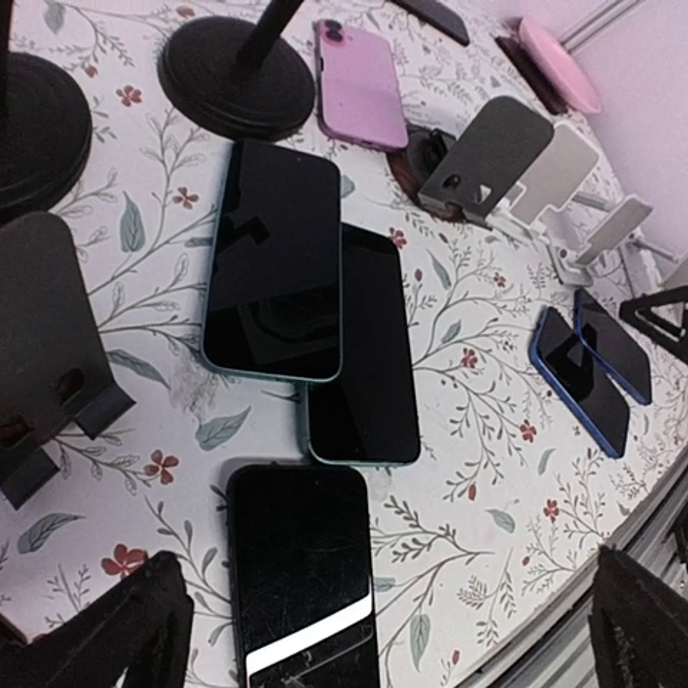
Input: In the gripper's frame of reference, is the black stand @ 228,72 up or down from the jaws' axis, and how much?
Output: Up by 12.3 cm
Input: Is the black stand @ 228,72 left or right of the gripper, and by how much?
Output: Left by 10.2 cm
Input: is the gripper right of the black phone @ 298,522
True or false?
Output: True
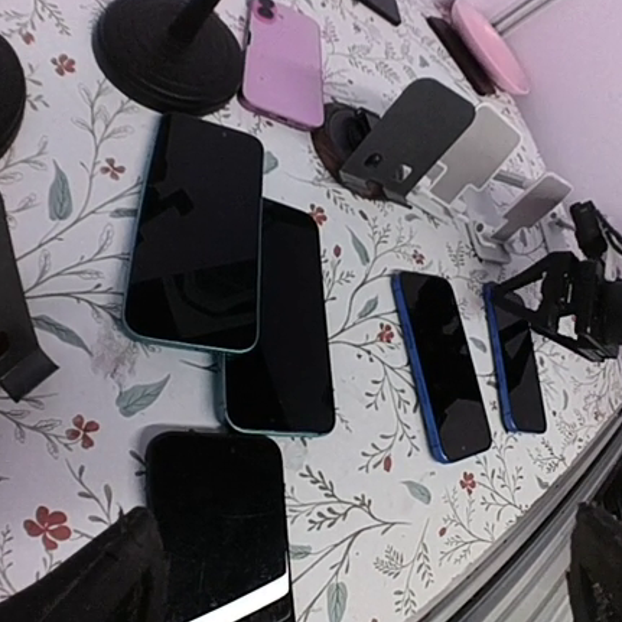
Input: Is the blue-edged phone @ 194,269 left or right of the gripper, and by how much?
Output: Left by 8.9 cm
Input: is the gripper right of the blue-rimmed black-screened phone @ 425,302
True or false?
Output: False
